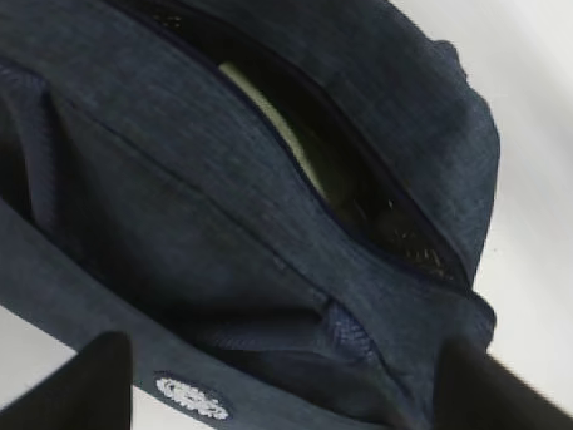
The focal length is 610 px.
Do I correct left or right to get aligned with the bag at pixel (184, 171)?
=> left
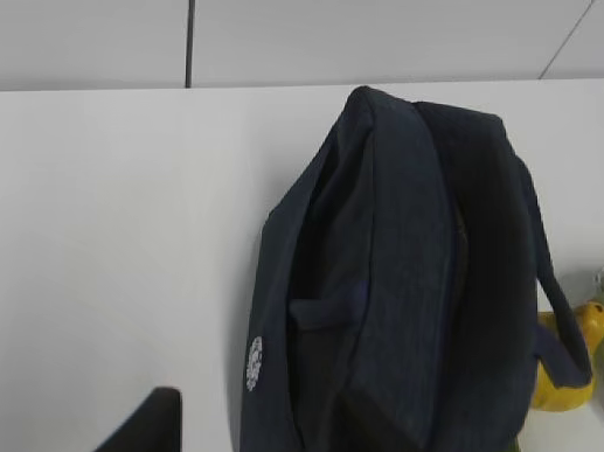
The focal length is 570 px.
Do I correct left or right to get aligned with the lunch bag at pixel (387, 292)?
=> right
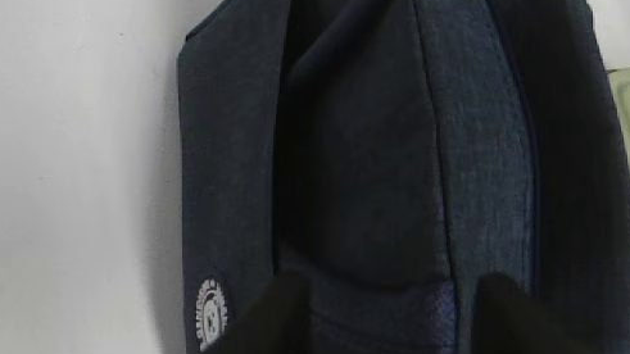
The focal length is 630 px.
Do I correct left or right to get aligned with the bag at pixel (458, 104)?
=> right
